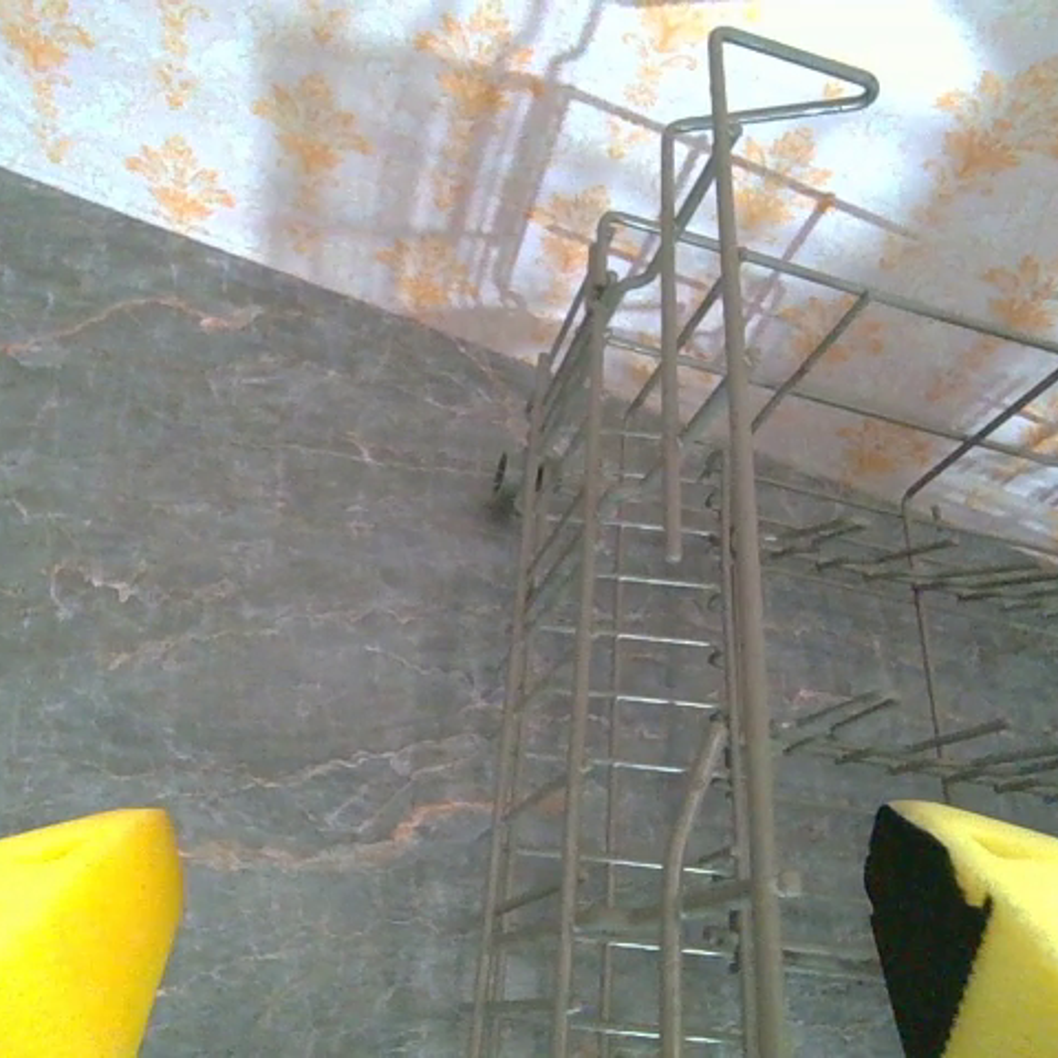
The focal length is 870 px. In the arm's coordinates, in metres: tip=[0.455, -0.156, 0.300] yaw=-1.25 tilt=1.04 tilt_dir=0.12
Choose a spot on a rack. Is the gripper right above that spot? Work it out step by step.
Rack: pixel (673, 739)
Where the gripper would land: (286, 1004)
Gap right in the picture: about 0.169 m
Gap up in the picture: about 0.118 m
Picture right, in the arm's axes = (cos(yaw), sin(yaw)) = (cos(-1.25), sin(-1.25)) = (0.315, -0.949)
Picture up, in the arm's axes = (-sin(yaw), cos(yaw)) = (0.949, 0.315)
Move = gap right * picture right + gap up * picture up = 0.169 * (0.315, -0.949) + 0.118 * (0.949, 0.315) = (0.165, -0.123) m
Goal = tip + move = (0.455, -0.156) + (0.165, -0.123) = (0.620, -0.279) m
Distance to move = sqrt(0.165^2 + (-0.123)^2) = 0.206 m
Lined up (within 0.02 m)? 0.206 >= 0.02, so no
